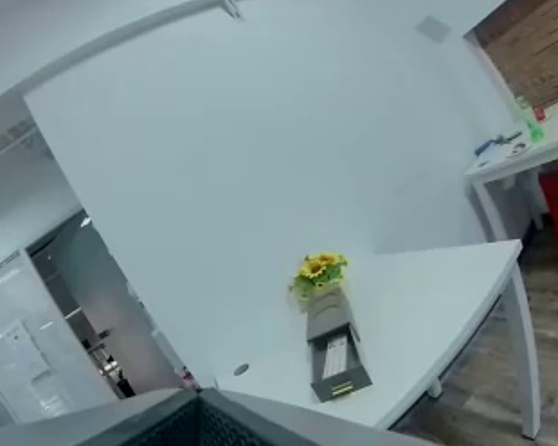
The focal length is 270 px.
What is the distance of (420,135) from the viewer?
1.45m

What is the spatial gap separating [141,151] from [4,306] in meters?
3.01

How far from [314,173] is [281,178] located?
5.88 inches

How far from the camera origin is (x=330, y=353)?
62.3 cm

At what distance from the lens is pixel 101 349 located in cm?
261.1

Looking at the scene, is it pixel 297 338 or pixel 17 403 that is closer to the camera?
pixel 297 338

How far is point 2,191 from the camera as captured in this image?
2062 mm

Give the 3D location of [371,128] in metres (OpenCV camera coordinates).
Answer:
(0.454, -0.453, 1.329)

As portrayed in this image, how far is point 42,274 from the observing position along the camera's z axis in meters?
2.29

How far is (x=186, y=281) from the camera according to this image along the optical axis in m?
0.89

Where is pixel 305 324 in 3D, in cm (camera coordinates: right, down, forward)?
(10.0, 34.7, 91.6)

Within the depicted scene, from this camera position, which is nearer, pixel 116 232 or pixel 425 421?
pixel 116 232

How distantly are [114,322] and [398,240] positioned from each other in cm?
314.9

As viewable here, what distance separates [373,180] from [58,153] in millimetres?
1328

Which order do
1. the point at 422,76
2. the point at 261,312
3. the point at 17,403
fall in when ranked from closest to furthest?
the point at 261,312
the point at 422,76
the point at 17,403

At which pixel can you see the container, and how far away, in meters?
(337, 351), 0.615 meters

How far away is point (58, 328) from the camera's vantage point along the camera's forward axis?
219.5 cm

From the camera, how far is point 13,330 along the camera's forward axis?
195.7 centimetres
